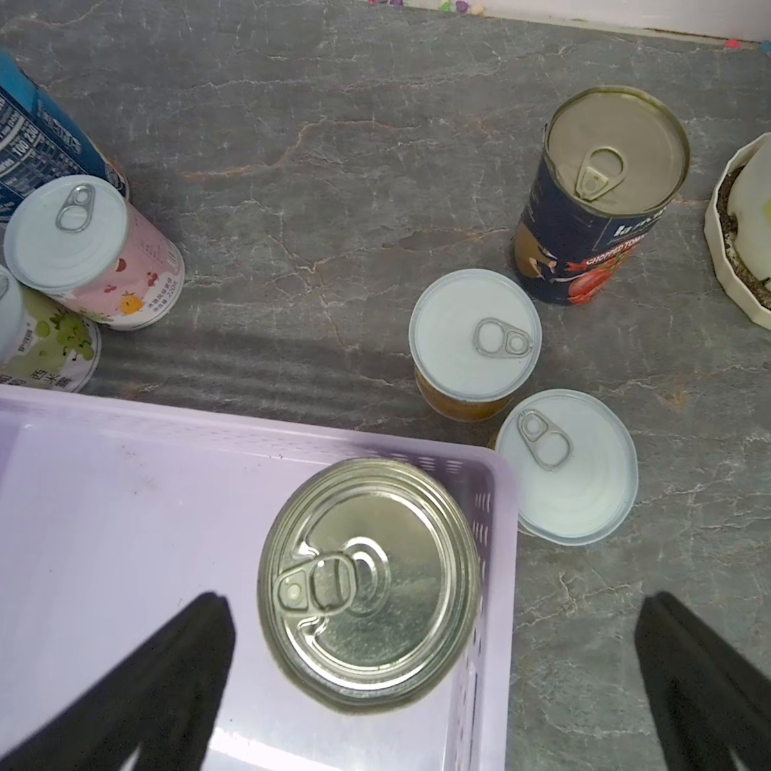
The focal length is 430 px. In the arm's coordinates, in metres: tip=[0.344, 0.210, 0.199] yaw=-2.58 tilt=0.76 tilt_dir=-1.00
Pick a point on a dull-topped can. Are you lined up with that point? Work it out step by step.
Dull-topped can: at (86, 250)
Where the gripper would land if lowered vertically: (433, 578)
Gap right in the picture: about -0.209 m
Gap up in the picture: about 0.162 m
Picture right, in the arm's axes = (cos(yaw), sin(yaw)) = (cos(-2.58), sin(-2.58)) = (-0.846, -0.533)
Picture up, in the arm's axes = (-sin(yaw), cos(yaw)) = (0.533, -0.846)
Move = gap right * picture right + gap up * picture up = -0.209 * (-0.846, -0.533) + 0.162 * (0.533, -0.846) = (0.263, -0.026) m
Goal = tip + move = (0.344, 0.210) + (0.263, -0.026) = (0.607, 0.184) m
Distance to move = sqrt(0.263^2 + (-0.026)^2) = 0.264 m
Lined up (within 0.02 m)? 0.264 >= 0.02, so no
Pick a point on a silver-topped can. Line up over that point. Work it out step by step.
Silver-topped can: at (369, 582)
Where the gripper would land if lowered vertically: (433, 578)
Gap right in the picture: about -0.024 m
Gap up in the picture: about -0.001 m
Picture right, in the arm's axes = (cos(yaw), sin(yaw)) = (cos(-2.58), sin(-2.58)) = (-0.846, -0.533)
Picture up, in the arm's axes = (-sin(yaw), cos(yaw)) = (0.533, -0.846)
Move = gap right * picture right + gap up * picture up = -0.024 * (-0.846, -0.533) + (-0.001) * (0.533, -0.846) = (0.020, 0.014) m
Goal = tip + move = (0.344, 0.210) + (0.020, 0.014) = (0.364, 0.224) m
Distance to move = sqrt(0.020^2 + 0.014^2) = 0.024 m
Already lined up (within 0.02 m)? 0.024 >= 0.02, so no
